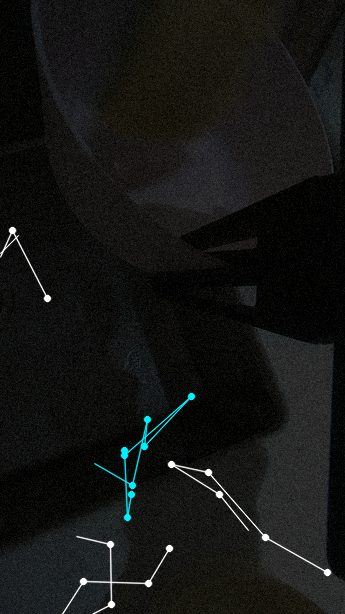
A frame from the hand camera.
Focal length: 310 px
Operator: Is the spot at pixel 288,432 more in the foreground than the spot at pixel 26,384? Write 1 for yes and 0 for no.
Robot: 1
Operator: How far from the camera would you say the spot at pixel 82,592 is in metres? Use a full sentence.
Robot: The camera sees the spot at pixel 82,592 at a depth of 0.198 meters.
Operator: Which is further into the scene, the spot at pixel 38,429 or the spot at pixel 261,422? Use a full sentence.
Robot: Ranking the spot at pixel 38,429 and the spot at pixel 261,422 by depth, the farther comes out as the spot at pixel 38,429.
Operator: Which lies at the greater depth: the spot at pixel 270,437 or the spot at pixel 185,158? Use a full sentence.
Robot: Of the spot at pixel 270,437 and the spot at pixel 185,158, the one farther from the camera is the spot at pixel 270,437.
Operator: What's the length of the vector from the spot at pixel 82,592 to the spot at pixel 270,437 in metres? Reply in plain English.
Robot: Straight-line distance, the spot at pixel 82,592 to the spot at pixel 270,437: 0.160 meters.
